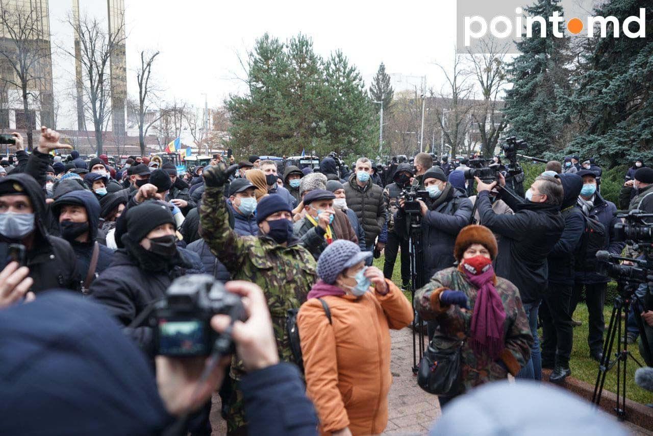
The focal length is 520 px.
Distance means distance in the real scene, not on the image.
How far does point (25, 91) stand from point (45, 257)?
23.8 metres

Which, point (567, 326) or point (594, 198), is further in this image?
point (594, 198)

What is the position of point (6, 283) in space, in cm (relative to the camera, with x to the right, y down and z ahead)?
(-122, 25, 199)

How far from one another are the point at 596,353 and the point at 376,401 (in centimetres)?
446

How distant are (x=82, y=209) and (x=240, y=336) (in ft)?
11.5

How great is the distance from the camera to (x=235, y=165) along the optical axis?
12.7 feet

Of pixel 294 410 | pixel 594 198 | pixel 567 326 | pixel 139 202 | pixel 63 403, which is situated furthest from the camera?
pixel 594 198

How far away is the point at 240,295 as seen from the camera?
1.48 metres

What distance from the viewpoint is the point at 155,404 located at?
41.9 inches

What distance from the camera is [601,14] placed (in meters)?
18.6

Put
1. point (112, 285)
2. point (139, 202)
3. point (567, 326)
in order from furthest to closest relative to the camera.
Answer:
point (567, 326)
point (139, 202)
point (112, 285)

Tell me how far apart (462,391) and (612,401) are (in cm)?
260

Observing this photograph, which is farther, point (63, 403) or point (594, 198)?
point (594, 198)

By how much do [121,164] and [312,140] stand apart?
1270 cm

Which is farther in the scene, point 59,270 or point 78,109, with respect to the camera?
point 78,109

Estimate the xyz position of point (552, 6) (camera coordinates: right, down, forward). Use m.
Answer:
(12.84, -12.00, 29.55)

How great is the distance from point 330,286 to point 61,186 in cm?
469

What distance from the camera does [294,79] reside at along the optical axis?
101 feet

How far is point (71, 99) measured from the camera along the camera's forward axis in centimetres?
4047

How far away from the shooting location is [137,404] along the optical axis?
40.4 inches

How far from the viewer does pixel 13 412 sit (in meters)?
0.94

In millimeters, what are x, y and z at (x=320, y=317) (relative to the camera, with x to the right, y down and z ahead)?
(-36, 614, 3223)

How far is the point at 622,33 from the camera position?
18.0 m
